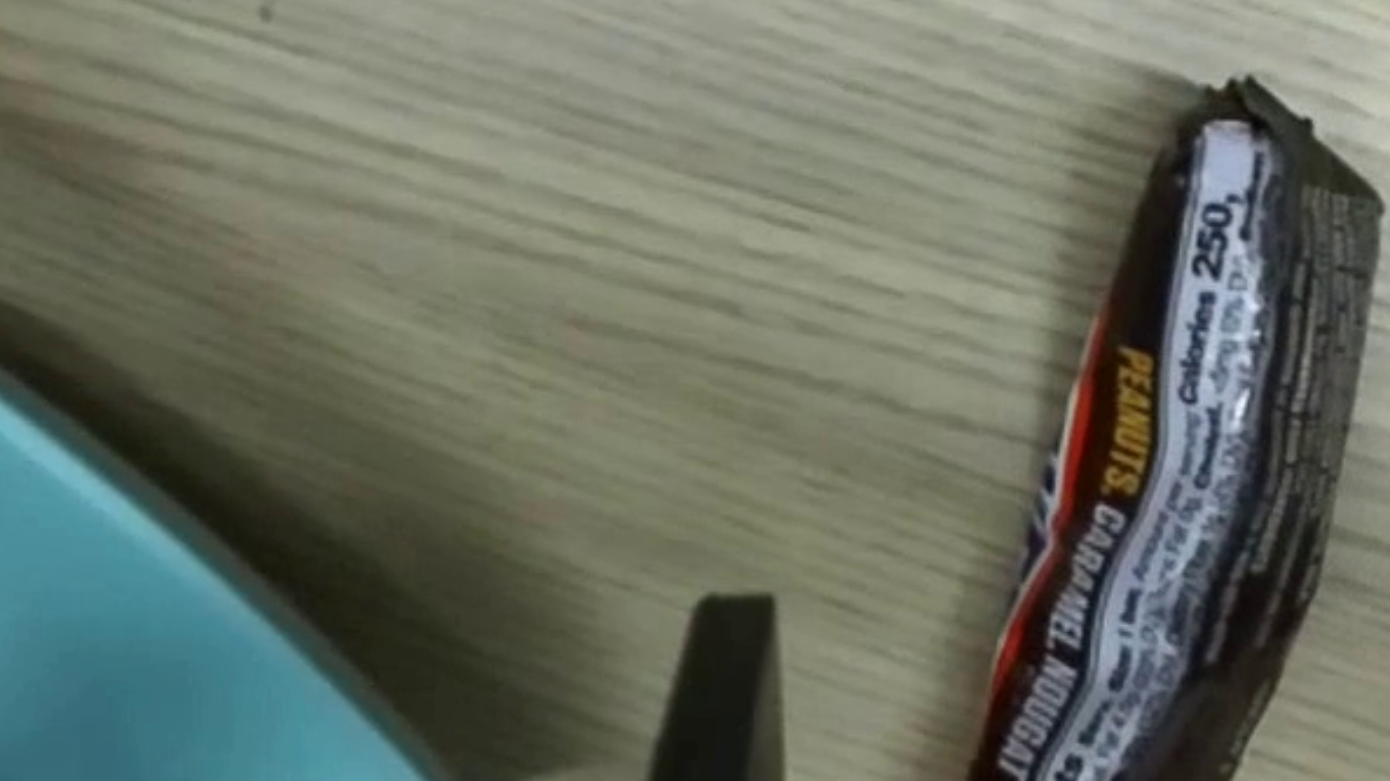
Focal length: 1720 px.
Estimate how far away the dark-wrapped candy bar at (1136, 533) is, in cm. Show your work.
True span ≈ 3.7 cm
Endpoints: (1038, 503), (1317, 590)
Span in the image = sqrt((1317 - 1038)^2 + (590 - 503)^2) = 292 px
Distance = focal length * true span / span in the image = 1720 * 3.7 / 292 = 21.8 cm
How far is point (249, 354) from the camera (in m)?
0.219
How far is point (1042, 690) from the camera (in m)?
0.214
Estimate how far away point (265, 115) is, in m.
0.211
